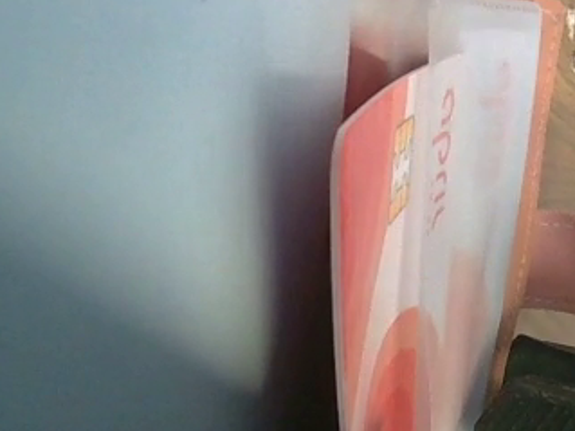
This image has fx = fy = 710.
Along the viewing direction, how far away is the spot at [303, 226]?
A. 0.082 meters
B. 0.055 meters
A. 0.082 meters
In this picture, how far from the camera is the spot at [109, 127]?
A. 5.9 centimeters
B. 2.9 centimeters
A. 5.9 centimeters
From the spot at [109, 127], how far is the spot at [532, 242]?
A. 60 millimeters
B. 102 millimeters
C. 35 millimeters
B. 102 millimeters
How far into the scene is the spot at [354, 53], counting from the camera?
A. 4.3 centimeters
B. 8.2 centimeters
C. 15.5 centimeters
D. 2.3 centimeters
B. 8.2 centimeters
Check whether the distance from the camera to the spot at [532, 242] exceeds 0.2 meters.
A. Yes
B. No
B. No
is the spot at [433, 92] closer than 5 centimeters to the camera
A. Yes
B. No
B. No
